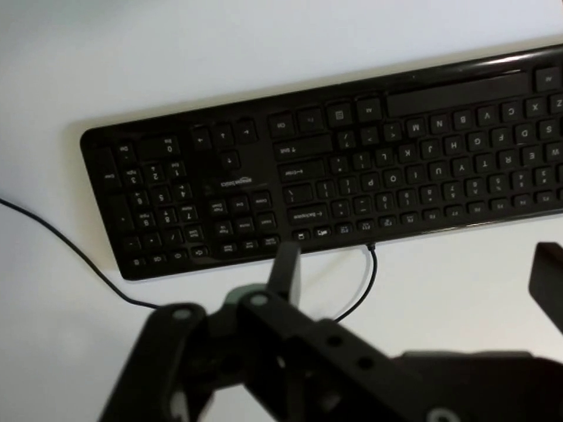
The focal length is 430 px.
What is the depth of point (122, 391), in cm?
8.3
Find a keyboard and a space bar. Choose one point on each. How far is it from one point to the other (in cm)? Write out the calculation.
Keyboard: pixel (455, 145), depth ≈ 34.8 cm
Space bar: pixel (468, 92), depth ≈ 33.7 cm
Gap across the image ≈ 4.0 cm
Depth gap = 34.8 − 33.7 = 1.1 cm
Total distance = √(gap across the image² + depth gap²) = √(4.0² + 1.1²) = 4.1 cm
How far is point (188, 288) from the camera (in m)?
0.42
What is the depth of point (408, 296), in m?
0.42
